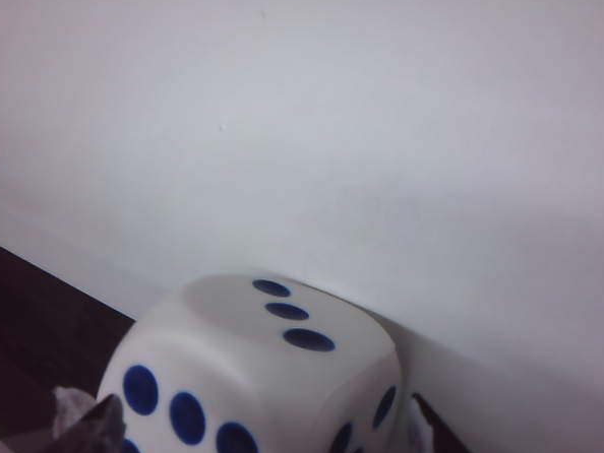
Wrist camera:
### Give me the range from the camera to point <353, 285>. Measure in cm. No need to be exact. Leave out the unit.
20

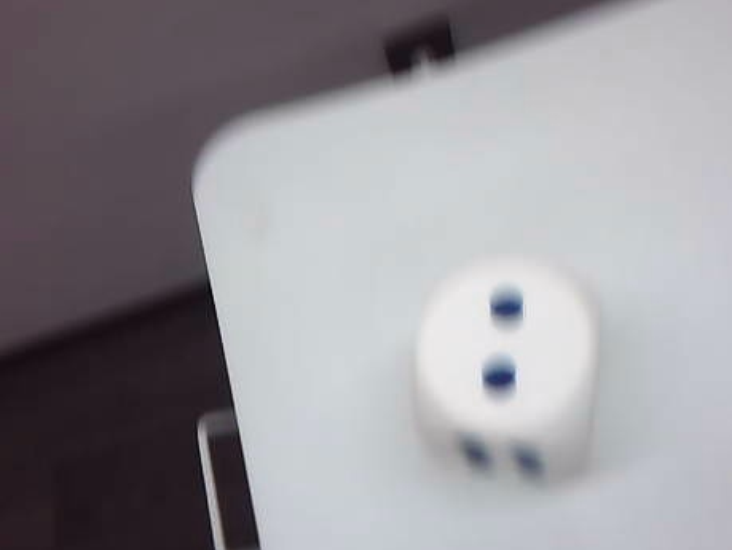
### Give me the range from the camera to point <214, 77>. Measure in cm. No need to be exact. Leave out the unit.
91

